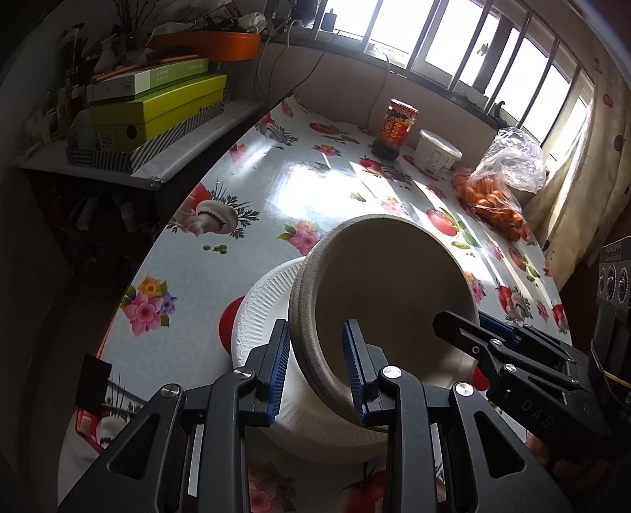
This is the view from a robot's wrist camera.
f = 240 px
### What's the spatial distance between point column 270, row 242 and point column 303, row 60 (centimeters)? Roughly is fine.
Approx. 59 cm

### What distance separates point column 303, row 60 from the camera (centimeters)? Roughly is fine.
Approx. 49 cm

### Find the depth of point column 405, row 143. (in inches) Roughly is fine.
Approx. 25 in

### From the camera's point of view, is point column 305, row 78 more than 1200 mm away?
No

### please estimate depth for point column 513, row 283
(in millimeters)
Approx. 342 mm

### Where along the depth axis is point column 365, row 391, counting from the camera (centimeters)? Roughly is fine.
Approx. 7 cm

